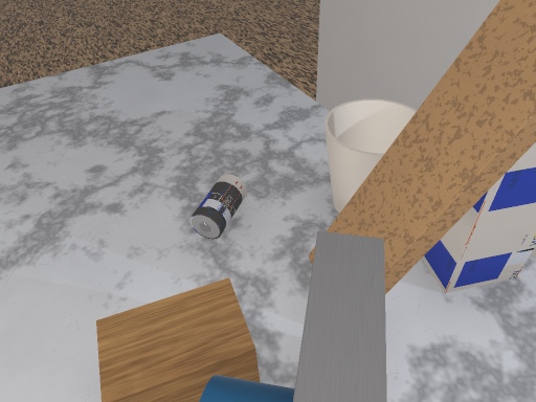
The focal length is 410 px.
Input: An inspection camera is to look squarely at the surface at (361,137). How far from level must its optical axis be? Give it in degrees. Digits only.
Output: 9
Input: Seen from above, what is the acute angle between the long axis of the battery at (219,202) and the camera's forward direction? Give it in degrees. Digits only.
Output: 24
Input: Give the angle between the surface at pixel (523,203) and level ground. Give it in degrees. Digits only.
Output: 90
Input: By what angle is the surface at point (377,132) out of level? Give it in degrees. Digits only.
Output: 81
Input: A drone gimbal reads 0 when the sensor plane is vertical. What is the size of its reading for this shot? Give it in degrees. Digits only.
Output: 43
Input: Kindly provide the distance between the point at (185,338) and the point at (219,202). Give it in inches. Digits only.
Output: 6.1
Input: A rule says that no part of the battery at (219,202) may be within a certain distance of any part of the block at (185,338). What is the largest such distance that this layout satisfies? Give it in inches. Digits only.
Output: 3.4
